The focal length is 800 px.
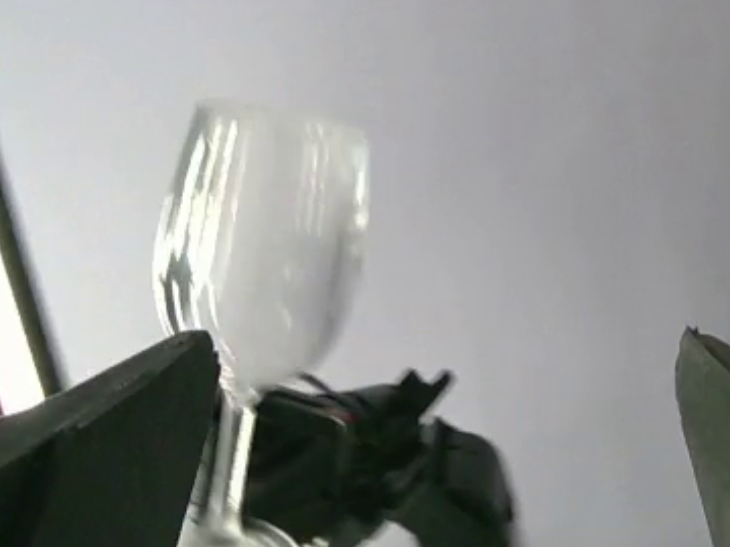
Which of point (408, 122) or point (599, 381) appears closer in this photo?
point (408, 122)

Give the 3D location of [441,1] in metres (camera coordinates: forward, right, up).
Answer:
(0.716, 0.070, 0.249)

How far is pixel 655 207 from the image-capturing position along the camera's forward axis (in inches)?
29.21

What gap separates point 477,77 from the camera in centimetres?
73.4

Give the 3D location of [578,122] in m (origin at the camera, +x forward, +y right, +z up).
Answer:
(0.729, 0.202, 0.142)

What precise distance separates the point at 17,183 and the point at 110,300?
6.09 inches

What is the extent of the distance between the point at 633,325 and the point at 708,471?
69.8 centimetres

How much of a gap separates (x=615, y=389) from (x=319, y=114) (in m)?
0.41

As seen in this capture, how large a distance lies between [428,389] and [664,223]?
0.35 meters

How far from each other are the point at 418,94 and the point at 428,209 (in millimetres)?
114

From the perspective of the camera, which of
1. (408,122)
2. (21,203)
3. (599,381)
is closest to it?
(408,122)

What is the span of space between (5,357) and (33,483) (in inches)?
127.61

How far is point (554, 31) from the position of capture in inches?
27.74

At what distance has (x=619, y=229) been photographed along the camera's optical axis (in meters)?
0.76

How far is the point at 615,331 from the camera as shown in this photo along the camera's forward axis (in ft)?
2.61

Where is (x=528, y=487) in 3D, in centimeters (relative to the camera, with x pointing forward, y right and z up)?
(87.9, 18.3, -23.8)

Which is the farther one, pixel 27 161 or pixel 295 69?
pixel 27 161

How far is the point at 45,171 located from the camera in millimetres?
862

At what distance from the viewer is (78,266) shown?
0.89 meters

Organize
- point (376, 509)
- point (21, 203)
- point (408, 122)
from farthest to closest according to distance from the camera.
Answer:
point (21, 203) > point (408, 122) > point (376, 509)

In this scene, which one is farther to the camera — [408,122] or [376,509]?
[408,122]

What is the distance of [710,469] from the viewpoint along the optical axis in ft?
0.41

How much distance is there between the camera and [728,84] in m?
0.69
